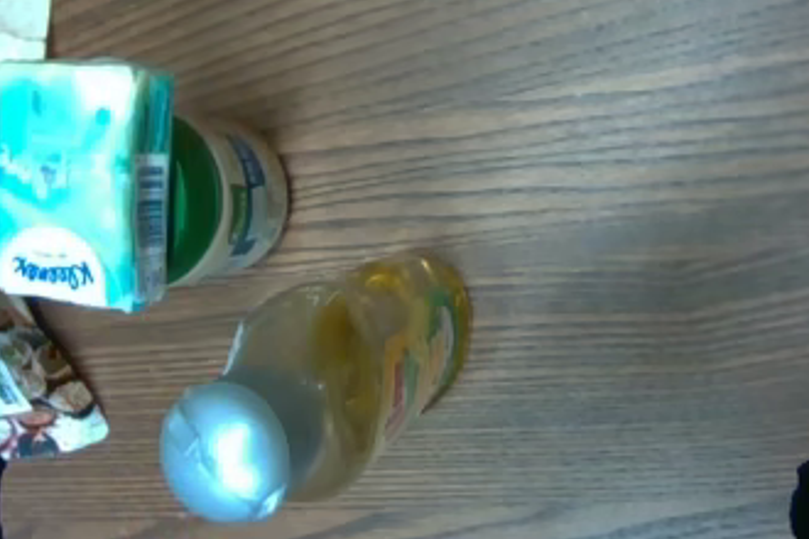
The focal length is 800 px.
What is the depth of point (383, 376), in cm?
21.7
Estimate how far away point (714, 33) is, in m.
0.297
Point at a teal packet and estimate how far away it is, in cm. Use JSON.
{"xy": [84, 133], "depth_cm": 23.8}
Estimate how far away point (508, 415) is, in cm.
31.8
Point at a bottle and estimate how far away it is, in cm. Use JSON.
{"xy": [351, 346], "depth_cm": 20.8}
